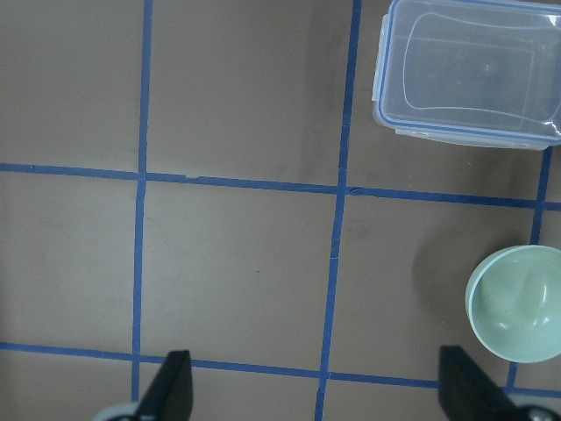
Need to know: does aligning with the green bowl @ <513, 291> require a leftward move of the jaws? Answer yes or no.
no
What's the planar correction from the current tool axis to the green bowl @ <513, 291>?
267 mm to the right / 77 mm down
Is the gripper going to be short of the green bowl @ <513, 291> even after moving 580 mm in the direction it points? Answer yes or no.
no
